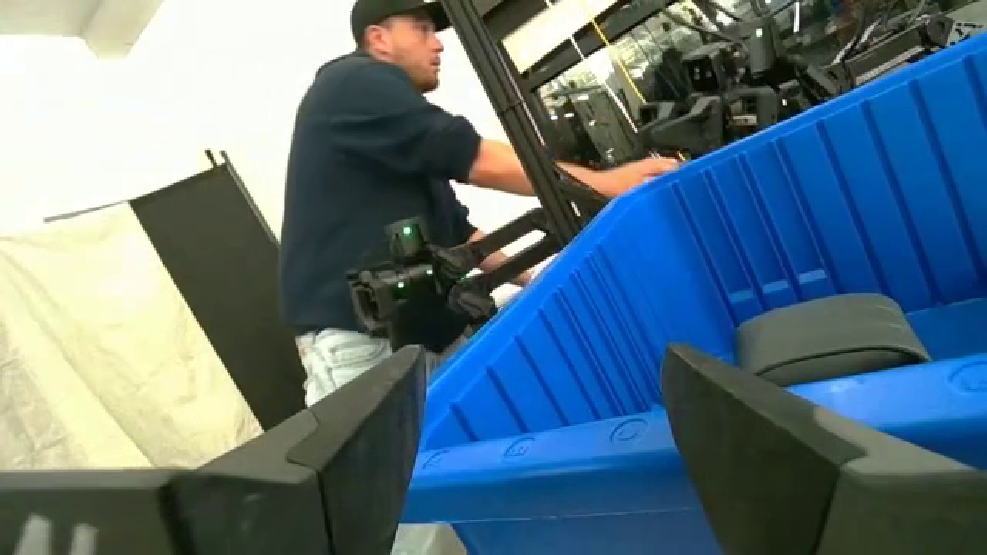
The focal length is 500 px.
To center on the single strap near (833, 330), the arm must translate right.
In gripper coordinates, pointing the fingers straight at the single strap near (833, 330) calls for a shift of 17.6 cm to the right and 7.1 cm down.
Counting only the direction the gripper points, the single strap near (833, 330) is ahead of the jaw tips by 15.7 cm.
